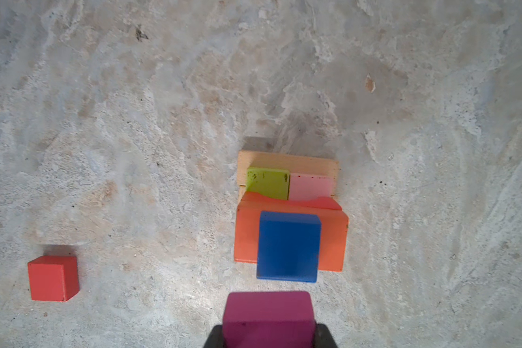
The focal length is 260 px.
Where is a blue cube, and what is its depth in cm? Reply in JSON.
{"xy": [289, 232], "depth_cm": 12.7}
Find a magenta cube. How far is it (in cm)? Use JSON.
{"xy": [267, 321], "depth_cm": 8.5}
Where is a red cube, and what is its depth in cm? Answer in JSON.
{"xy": [54, 283], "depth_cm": 21.4}
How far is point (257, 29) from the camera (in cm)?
19.7
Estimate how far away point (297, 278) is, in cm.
13.0
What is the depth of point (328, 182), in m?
0.184
